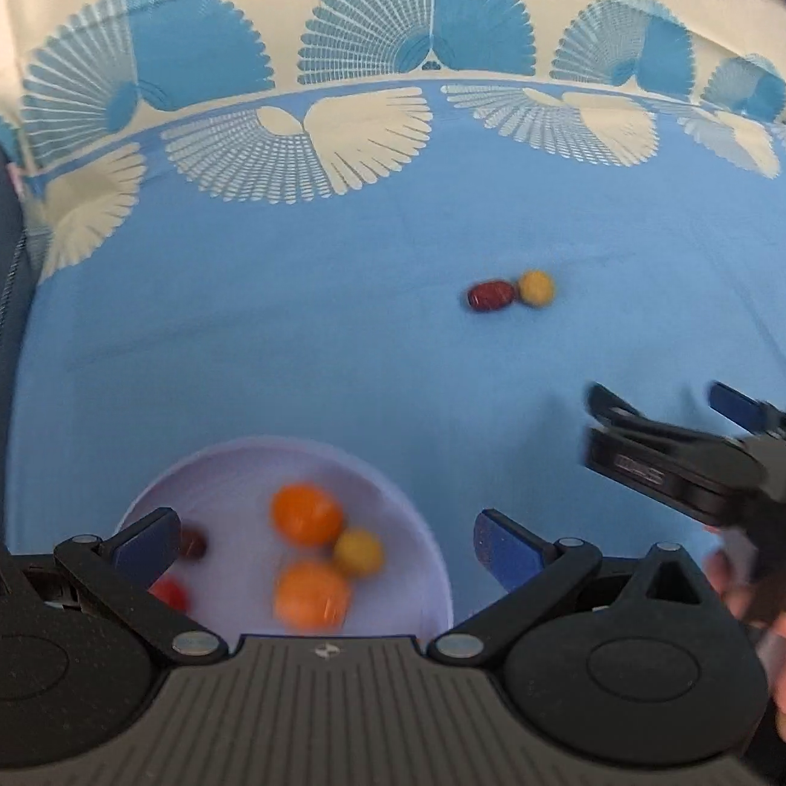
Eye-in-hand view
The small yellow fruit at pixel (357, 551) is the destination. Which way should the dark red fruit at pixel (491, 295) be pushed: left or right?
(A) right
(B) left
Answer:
(B)
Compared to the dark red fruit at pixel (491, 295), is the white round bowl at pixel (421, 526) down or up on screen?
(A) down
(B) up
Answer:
(A)
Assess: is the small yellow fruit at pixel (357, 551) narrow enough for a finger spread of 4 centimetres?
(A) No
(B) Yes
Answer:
(B)
